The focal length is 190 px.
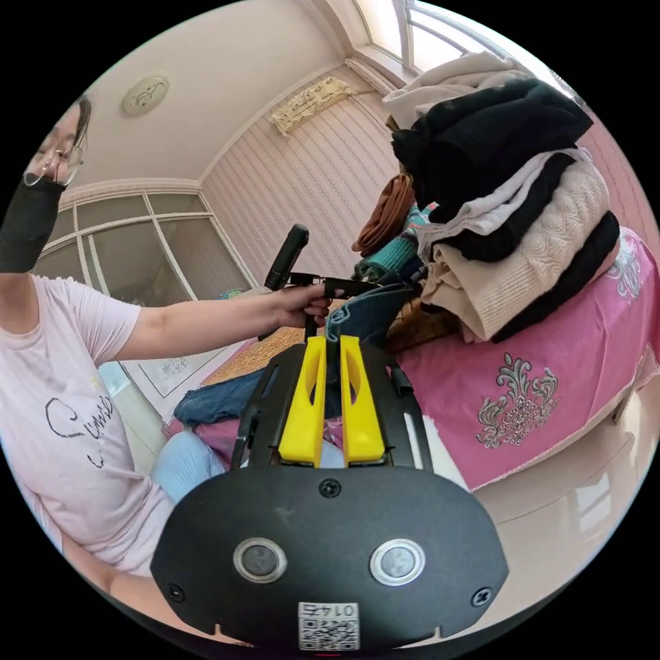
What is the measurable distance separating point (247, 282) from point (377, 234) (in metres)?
2.716

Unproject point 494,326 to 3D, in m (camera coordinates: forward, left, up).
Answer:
(0.155, -0.164, 0.013)

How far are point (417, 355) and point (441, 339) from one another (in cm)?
4.6

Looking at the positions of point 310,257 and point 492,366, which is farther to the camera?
point 310,257

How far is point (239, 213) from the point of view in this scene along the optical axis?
2.268m

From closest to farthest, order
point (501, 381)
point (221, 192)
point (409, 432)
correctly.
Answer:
point (409, 432)
point (501, 381)
point (221, 192)

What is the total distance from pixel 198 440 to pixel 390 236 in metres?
1.032

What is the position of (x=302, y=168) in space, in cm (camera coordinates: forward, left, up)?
(179.9, 36.7, 208.8)

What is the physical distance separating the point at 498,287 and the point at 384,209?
0.450 m

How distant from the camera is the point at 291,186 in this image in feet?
6.440

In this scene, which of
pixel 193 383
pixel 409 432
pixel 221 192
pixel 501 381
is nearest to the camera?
pixel 409 432

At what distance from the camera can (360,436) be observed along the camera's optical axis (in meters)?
0.064

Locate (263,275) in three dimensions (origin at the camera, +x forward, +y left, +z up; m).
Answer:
(2.675, 1.030, 0.950)

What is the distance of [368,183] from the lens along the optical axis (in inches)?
69.67

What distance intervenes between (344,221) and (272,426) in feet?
8.225

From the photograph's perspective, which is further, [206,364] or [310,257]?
[310,257]

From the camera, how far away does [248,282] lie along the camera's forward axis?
2.739m

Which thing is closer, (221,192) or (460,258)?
(460,258)

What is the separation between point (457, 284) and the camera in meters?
0.214

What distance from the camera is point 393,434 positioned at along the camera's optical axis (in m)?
0.063

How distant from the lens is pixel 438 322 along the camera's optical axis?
0.309 m

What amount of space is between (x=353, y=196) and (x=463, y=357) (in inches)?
93.84

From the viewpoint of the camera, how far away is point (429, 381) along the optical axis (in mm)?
250
